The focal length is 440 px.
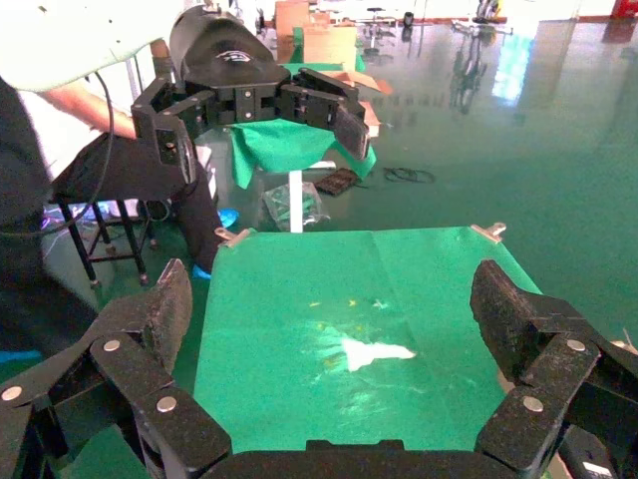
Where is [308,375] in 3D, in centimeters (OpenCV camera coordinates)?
(-1.6, 19.7, 62.7)

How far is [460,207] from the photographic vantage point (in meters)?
2.41

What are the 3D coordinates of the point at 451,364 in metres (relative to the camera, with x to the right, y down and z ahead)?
(0.195, 0.186, 0.649)

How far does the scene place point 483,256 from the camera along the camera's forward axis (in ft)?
2.91

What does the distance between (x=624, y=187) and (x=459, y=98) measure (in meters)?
1.62

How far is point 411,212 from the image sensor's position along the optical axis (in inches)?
92.81

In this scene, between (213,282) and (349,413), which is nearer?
(349,413)

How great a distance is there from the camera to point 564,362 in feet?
0.31

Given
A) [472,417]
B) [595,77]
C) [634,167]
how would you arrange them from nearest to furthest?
1. [472,417]
2. [634,167]
3. [595,77]

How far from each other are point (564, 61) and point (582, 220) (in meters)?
3.07

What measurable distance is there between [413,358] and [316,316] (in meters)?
0.17

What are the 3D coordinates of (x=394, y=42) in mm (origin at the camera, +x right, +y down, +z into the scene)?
(845, -2226, 4959)

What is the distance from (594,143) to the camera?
10.238 ft

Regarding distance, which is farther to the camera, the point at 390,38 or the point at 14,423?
the point at 390,38

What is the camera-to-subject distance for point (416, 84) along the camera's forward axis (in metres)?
4.07

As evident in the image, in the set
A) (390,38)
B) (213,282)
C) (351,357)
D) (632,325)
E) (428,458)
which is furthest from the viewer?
(390,38)

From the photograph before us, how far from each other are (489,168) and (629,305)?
124.5 centimetres

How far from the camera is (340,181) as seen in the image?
2634mm

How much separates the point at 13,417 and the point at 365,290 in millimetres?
733

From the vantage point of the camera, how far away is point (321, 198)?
2.46 m

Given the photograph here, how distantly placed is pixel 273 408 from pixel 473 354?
12.25 inches

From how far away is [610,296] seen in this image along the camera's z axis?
1.83 m

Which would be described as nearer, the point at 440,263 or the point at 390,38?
the point at 440,263
